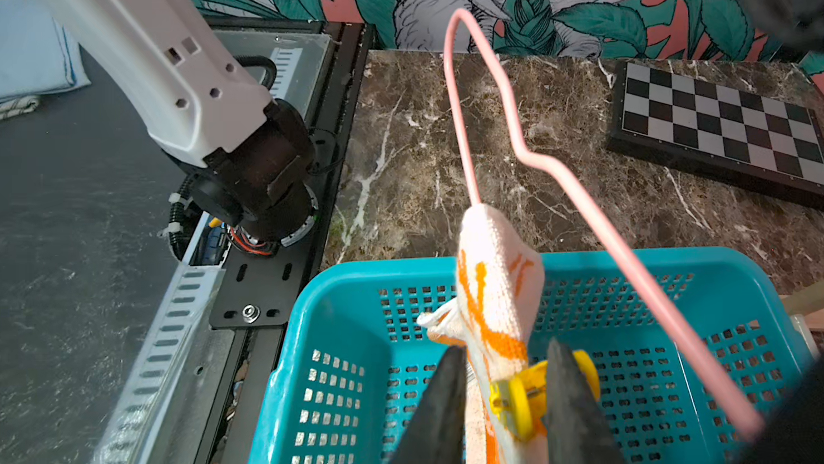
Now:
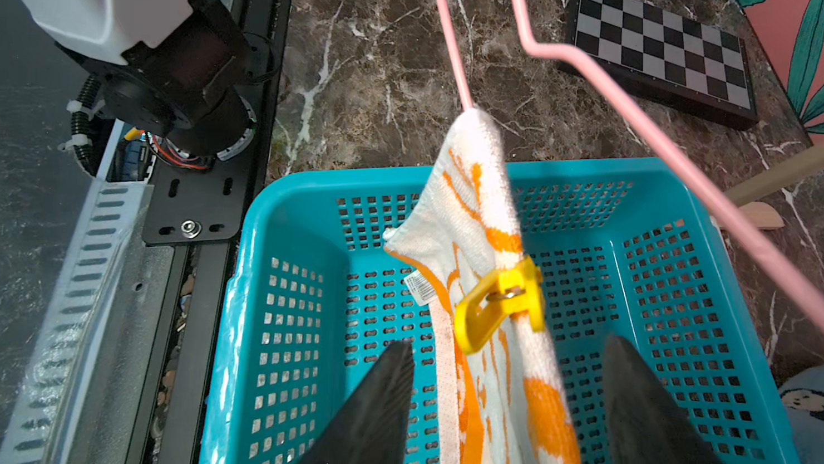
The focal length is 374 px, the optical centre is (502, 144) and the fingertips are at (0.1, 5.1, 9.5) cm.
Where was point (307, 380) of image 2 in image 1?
out of view
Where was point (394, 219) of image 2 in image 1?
[434, 310]
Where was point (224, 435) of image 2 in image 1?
out of view
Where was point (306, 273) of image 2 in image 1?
[347, 366]
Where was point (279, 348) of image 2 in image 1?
[312, 451]
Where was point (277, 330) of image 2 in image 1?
[312, 429]
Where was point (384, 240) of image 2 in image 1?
[425, 332]
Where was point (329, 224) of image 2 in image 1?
[372, 314]
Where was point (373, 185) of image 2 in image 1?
[413, 275]
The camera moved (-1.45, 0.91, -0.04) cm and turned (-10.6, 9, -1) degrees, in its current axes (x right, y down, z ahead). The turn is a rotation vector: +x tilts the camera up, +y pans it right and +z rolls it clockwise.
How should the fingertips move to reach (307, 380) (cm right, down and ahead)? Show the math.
Same point in image 1: out of view, so can't triangulate
Depth by eye ≈ 26.4 cm
Right of the camera ≈ -13.8 cm
Down from the camera ≈ 15.6 cm
Offset = (right, down, depth) - fingertips = (-13.8, 15.6, 26.4) - (0.1, 5.1, 9.5) = (-13.9, 10.5, 16.9) cm
Is that point where the fingertips would close? no
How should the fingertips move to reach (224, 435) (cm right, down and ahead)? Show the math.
Same point in image 1: out of view, so can't triangulate
Depth by eye ≈ 18.9 cm
Right of the camera ≈ -14.1 cm
Down from the camera ≈ 13.8 cm
Offset = (right, down, depth) - fingertips = (-14.1, 13.8, 18.9) - (0.1, 5.1, 9.5) = (-14.2, 8.7, 9.4) cm
Is that point where the fingertips would close? no
